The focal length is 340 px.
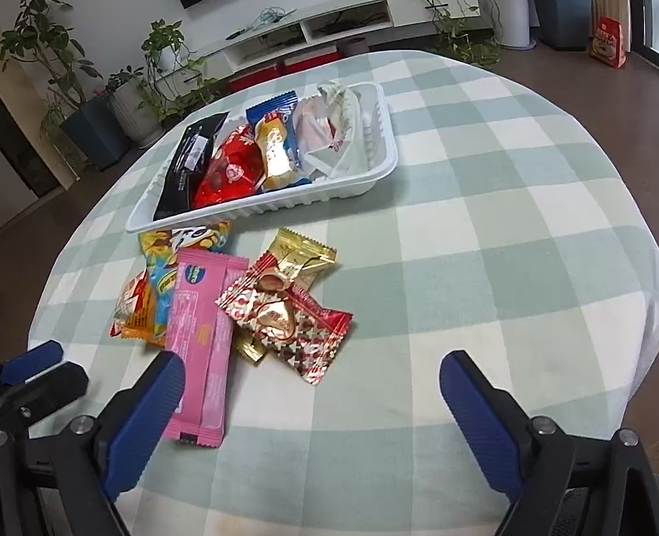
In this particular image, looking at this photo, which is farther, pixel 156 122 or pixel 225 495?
pixel 156 122

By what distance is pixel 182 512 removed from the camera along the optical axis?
0.143 m

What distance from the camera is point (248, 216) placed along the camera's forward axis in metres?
0.294

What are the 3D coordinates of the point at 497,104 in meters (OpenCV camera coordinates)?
(0.184, -0.174, 0.306)

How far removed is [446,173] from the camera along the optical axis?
25.8 cm

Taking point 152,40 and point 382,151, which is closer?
point 382,151

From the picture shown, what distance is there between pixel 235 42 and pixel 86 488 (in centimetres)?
209.2

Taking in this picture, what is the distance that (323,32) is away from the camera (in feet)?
5.480

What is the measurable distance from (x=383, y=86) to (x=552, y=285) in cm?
33.6

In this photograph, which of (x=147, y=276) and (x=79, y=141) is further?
(x=79, y=141)

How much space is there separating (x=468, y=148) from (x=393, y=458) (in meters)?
0.249

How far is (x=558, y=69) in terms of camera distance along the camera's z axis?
1264mm

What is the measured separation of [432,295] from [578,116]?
4.564 feet

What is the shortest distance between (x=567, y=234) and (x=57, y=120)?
9.558 ft

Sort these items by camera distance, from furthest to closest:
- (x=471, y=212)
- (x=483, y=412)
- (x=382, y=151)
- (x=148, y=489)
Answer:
(x=382, y=151), (x=471, y=212), (x=148, y=489), (x=483, y=412)

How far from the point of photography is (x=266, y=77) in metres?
1.849

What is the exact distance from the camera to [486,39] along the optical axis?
1.564m

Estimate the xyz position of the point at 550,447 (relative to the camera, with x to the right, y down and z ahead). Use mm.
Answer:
(53, 43, 61)

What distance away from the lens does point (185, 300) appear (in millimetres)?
186

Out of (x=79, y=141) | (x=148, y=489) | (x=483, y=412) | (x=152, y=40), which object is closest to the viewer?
(x=483, y=412)

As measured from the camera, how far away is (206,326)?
0.183 metres

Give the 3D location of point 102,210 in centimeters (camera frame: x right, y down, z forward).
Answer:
(-34.5, -8.6, 43.4)

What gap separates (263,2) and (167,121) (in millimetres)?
1001
